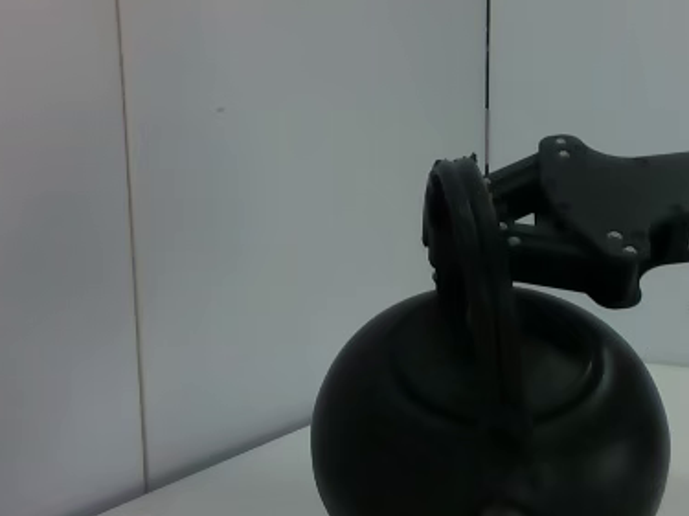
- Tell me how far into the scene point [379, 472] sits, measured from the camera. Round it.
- About 0.36 metres.
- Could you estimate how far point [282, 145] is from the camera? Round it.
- About 0.71 metres.
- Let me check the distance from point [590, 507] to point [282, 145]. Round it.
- About 0.41 metres.
